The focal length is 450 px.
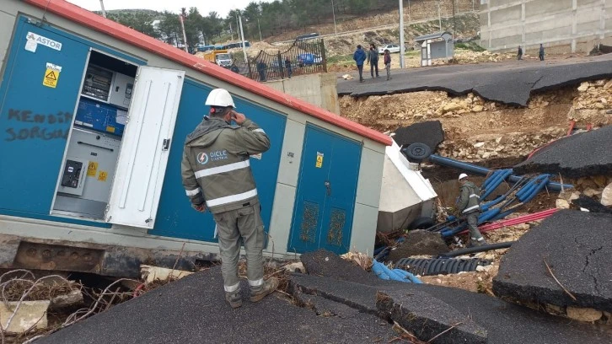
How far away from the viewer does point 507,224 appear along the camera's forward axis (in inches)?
316

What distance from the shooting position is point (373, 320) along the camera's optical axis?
3195mm

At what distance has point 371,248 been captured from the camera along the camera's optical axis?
670 cm

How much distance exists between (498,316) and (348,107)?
11.6 metres

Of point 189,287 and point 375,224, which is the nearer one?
point 189,287

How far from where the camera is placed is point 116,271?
4.18 metres

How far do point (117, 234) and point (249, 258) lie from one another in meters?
1.42

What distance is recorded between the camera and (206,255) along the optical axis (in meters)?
4.78

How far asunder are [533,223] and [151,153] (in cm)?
614

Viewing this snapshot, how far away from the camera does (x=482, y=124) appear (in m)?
11.5

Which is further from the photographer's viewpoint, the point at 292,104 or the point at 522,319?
the point at 292,104

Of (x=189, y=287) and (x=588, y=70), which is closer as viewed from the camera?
(x=189, y=287)

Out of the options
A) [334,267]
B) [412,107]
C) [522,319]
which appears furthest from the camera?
[412,107]

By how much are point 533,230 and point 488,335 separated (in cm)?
161

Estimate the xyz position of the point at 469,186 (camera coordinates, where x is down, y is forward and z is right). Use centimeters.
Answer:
(26, 814, 293)

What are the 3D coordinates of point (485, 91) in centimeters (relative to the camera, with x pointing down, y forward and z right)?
(-207, 1167, 462)

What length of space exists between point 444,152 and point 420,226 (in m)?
3.95

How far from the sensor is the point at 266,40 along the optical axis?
6003cm

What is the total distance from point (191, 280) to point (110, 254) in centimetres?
77

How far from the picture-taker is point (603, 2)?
91.2 ft

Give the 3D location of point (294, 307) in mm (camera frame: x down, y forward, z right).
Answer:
(1059, 3559, -89)

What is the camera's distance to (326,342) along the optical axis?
9.77 feet

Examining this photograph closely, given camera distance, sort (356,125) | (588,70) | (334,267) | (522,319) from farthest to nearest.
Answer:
(588,70)
(356,125)
(334,267)
(522,319)
